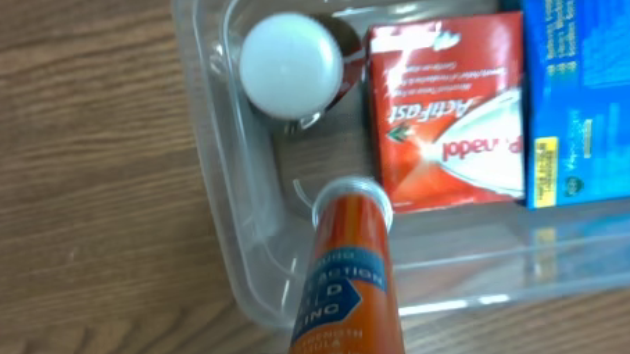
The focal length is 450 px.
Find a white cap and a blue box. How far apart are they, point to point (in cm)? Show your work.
White cap: pixel (292, 59), depth ≈ 12.5 cm
Blue box: pixel (609, 17), depth ≈ 20.1 cm
Difference across the image ≈ 14.3 cm
Depth difference = 20.1 - 12.5 = 7.6 cm
Total distance = sqrt(difference across the image^2 + depth difference^2) = sqrt(14.3^2 + 7.6^2) = 16.2 cm
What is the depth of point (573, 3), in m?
0.201
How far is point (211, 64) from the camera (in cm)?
15.1
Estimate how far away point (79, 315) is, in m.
0.275
